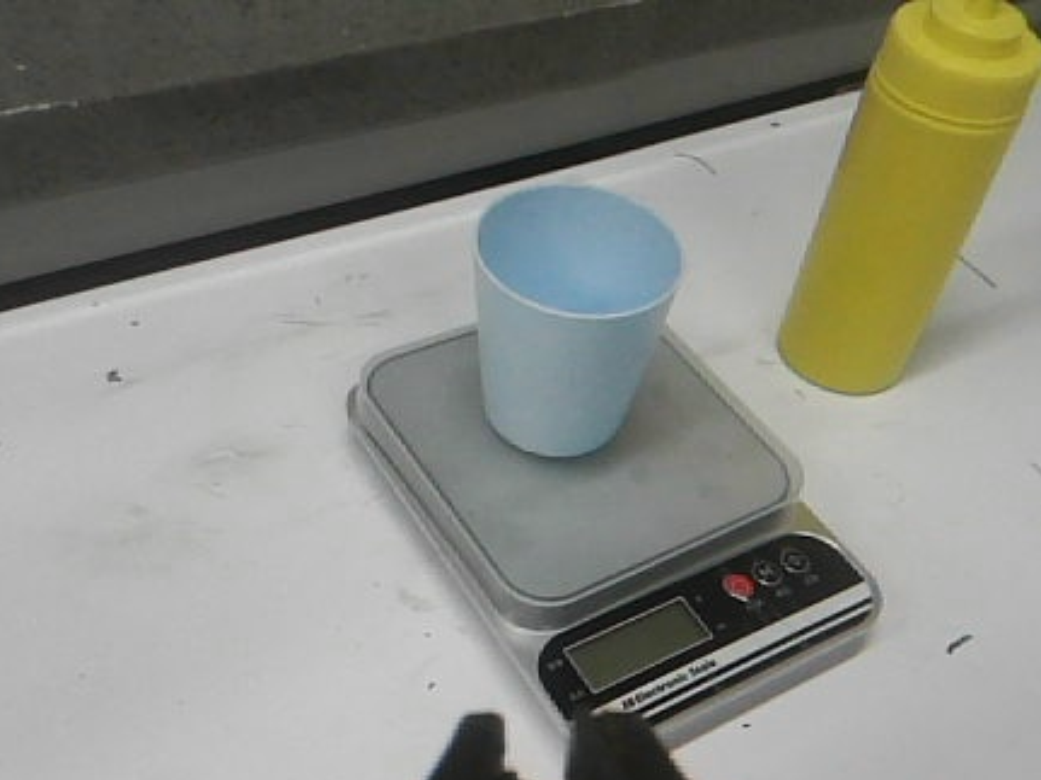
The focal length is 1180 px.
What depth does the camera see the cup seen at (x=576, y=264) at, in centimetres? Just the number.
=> 45.3
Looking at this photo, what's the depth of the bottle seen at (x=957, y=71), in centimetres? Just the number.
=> 44.5
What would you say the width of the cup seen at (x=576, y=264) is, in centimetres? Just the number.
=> 6.4
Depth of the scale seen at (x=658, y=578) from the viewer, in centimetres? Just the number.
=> 44.6
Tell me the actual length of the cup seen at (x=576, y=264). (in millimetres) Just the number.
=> 99
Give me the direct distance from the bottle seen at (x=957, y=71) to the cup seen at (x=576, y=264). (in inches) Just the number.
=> 6.2
